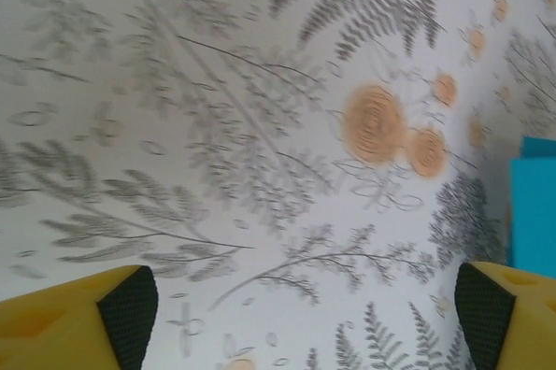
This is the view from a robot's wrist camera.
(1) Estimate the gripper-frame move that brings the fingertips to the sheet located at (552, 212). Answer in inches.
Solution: The gripper should go 5.1 inches right, 1.6 inches down and 3.3 inches forward.
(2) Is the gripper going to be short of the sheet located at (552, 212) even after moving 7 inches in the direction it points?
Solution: no
